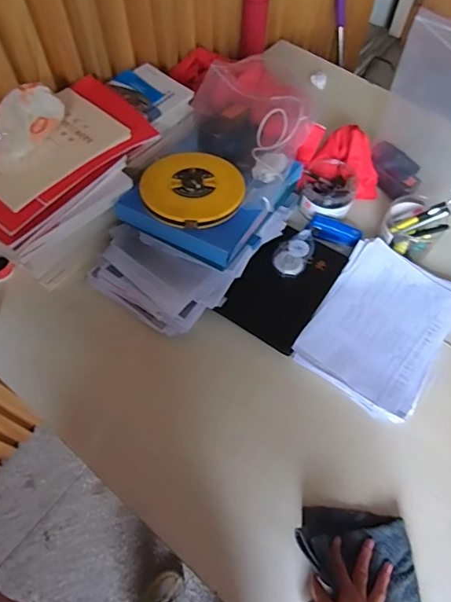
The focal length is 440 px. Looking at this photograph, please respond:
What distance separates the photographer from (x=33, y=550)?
1346mm

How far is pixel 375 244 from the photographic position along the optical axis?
90.9cm

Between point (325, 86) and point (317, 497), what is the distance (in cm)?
102.9

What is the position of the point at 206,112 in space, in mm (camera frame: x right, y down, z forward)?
(-42, -406, 941)

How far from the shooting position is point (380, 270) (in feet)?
2.941

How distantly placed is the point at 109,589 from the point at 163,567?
16.1cm

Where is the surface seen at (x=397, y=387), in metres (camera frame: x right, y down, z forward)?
(0.308, 0.153, 0.787)

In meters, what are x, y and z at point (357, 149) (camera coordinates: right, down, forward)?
(0.293, -0.337, 0.975)

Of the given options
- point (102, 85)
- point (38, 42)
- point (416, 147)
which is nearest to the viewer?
point (38, 42)

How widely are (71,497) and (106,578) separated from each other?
0.853ft

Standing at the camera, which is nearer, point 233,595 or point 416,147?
point 233,595

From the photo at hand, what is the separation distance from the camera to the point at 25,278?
0.892 meters

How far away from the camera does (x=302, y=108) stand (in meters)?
0.947

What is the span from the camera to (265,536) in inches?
27.12

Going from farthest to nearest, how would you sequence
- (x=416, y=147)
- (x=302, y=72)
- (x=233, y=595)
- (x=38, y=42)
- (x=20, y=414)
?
1. (x=20, y=414)
2. (x=302, y=72)
3. (x=416, y=147)
4. (x=38, y=42)
5. (x=233, y=595)

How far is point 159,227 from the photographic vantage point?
2.514ft

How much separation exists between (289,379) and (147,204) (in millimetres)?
399

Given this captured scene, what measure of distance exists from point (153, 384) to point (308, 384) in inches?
11.05

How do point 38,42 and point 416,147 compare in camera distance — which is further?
point 416,147

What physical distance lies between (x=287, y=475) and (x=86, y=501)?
95.0cm

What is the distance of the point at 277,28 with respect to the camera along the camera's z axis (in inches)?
50.20

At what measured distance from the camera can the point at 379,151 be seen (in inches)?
39.03

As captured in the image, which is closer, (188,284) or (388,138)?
(188,284)
